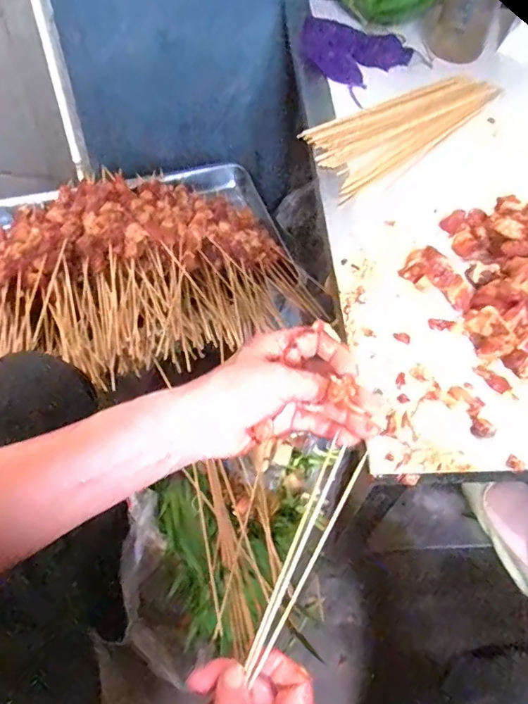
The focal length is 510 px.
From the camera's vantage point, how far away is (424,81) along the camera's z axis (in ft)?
2.29

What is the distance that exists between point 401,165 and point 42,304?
0.47 m

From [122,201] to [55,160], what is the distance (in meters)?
0.68

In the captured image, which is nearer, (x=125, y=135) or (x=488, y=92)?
(x=488, y=92)

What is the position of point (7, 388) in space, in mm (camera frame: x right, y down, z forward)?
(-221, 31, 440)

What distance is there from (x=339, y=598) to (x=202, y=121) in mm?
925

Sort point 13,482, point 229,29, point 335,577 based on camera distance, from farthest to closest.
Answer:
point 229,29 > point 335,577 > point 13,482

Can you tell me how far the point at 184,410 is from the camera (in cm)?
34.0

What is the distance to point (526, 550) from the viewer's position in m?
0.67

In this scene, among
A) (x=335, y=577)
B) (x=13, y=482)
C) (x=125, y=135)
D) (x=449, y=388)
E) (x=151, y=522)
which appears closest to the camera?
(x=13, y=482)

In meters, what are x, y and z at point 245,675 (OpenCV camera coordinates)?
(-0.012, 0.214, 0.339)

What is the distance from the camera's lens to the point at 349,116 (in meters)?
0.64

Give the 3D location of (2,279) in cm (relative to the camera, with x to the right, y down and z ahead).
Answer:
(-33.2, -9.2, 65.0)

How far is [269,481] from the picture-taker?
65.9 centimetres

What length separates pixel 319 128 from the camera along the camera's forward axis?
24.16 inches

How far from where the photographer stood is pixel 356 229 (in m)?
0.53

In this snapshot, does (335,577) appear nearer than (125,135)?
Yes

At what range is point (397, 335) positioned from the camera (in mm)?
447

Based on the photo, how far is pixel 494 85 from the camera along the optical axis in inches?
27.49

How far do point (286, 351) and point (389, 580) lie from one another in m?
0.55

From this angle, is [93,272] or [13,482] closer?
[13,482]

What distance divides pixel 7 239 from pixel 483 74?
68.7 centimetres

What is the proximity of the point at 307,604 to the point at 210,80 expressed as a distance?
0.95 meters
